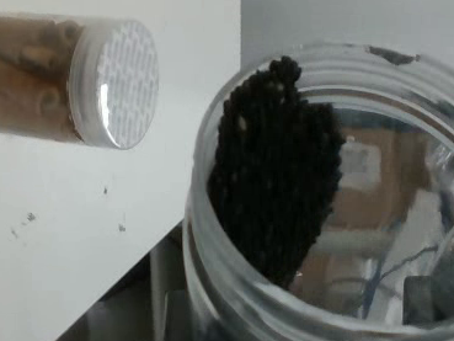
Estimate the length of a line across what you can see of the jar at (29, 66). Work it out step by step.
Physical size ≈ 5.7 cm
Edge pixels: (26, 133), (32, 16)
Size in pixels = √((32 − 26)² + (133 − 16)²) = 117 px
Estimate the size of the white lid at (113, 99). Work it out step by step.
Physical size ≈ 5.9 cm
Edge pixels: (113, 21), (113, 147)
Size in pixels = 147 − 21 = 126 px
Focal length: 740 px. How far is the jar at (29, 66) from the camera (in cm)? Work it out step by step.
Depth = focal length × physical size / size in pixels = 740 × 5.7 / 117 = 36.1 cm
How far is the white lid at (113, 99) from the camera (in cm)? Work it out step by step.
Depth = focal length × physical size / size in pixels = 740 × 5.9 / 126 = 34.7 cm
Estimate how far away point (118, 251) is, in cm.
63.4
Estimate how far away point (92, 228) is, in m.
0.591
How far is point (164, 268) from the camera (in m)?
1.449
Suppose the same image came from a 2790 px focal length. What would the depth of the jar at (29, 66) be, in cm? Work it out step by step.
Depth = focal length × physical size / size in pixels = 2790 × 5.7 / 117 = 135.9 cm
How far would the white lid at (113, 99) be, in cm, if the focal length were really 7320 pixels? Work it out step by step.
Depth = focal length × physical size / size in pixels = 7320 × 5.9 / 126 = 342.8 cm
